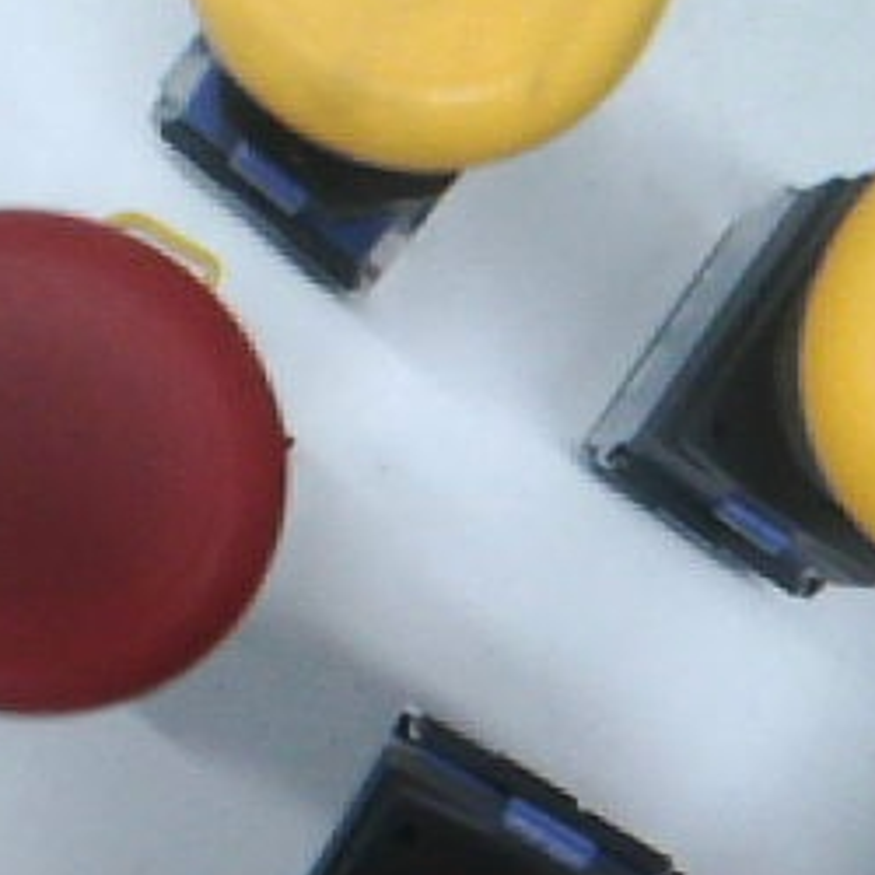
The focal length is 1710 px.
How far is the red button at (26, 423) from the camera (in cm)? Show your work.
Physical size: about 3.7 cm
Edges: (26, 211), (26, 708)
Size in the image = 708 - 211 = 497 px
Distance from the camera = focal length * physical size / size in the image = 1710 * 3.7 / 497 = 12.7 cm
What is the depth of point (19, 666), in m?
0.129
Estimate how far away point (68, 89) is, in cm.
19.8
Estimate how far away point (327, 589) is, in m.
0.208
